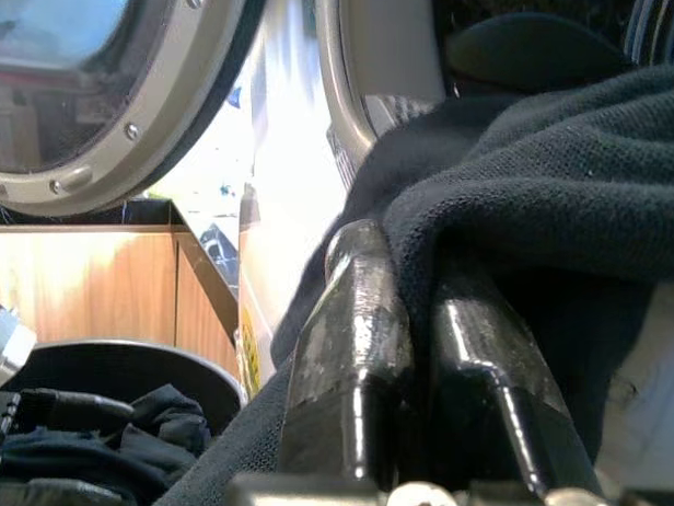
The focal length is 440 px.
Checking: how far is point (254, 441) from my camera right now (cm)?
Around 9.0 cm.
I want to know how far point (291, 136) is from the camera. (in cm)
The depth is 25.3 cm.
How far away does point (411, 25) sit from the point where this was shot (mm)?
The depth is 265 mm.
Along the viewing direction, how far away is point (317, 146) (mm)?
It's 232 mm away.
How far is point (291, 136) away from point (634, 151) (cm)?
Somewhere around 20.6 cm.
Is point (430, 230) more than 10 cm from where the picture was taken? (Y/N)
N.
